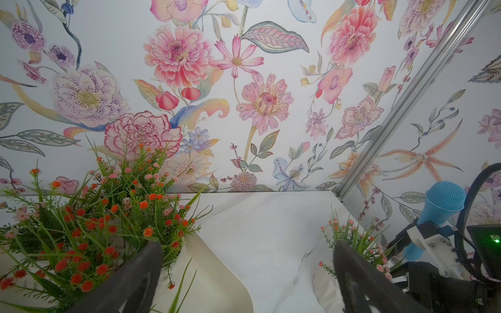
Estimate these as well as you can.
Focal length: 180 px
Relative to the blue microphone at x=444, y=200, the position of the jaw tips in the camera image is lower.
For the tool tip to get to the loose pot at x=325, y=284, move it 0.17 m to the right, 0.32 m down and 0.15 m forward.
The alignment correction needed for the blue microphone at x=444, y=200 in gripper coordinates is 0.35 m to the right and 0.13 m down.
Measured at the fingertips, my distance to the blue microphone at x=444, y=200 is 0.42 m.
